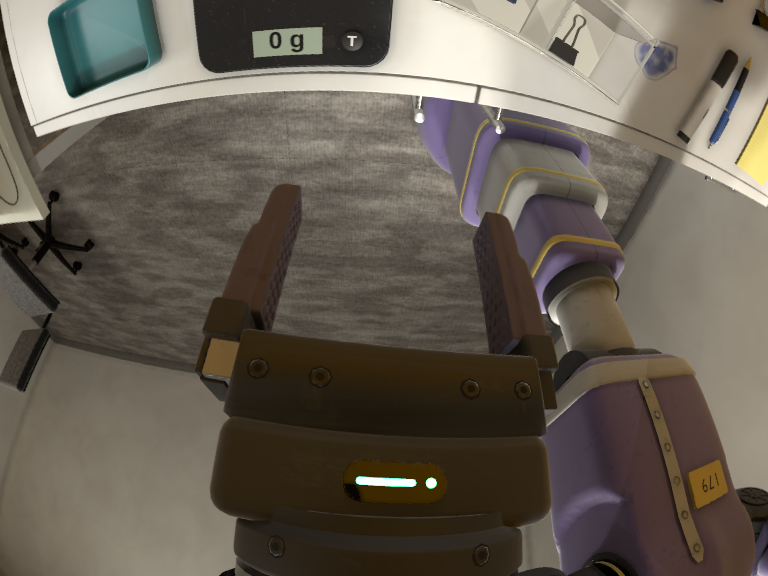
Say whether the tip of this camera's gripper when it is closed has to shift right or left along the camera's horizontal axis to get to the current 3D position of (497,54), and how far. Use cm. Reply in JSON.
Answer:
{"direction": "right", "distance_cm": 9.7}

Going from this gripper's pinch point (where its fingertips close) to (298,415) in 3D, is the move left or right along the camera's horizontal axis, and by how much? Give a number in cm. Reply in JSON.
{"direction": "left", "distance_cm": 1.9}

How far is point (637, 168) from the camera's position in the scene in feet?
3.562

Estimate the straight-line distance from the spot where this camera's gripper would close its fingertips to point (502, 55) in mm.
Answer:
233

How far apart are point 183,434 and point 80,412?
114.6 cm

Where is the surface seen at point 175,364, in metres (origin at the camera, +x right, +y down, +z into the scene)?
(-1.746, 0.641, 2.437)

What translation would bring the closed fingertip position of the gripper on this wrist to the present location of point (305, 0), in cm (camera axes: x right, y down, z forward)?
(-6.5, -19.7, 6.8)

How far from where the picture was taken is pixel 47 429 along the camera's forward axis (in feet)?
5.866

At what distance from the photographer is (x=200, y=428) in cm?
213.4

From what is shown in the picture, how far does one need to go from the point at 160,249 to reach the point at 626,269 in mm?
2303

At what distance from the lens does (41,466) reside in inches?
61.34

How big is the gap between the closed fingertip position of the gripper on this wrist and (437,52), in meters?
0.215

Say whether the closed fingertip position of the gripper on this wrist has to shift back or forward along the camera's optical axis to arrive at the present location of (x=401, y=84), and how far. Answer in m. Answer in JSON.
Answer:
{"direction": "forward", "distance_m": 0.143}

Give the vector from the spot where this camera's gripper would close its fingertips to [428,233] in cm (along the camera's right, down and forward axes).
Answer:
(18.5, -20.2, 129.5)

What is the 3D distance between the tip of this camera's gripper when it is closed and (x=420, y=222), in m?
1.284

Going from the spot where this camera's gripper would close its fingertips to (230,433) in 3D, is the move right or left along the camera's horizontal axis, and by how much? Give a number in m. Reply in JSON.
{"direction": "left", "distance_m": 0.032}

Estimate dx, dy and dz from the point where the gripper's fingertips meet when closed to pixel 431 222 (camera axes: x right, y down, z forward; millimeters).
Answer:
(193, -241, 1250)

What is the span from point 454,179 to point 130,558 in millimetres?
2962

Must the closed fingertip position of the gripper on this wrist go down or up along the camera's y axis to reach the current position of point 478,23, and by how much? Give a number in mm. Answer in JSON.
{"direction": "up", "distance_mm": 195}

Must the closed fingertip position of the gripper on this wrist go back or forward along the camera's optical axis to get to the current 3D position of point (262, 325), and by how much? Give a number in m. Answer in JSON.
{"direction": "back", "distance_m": 0.037}
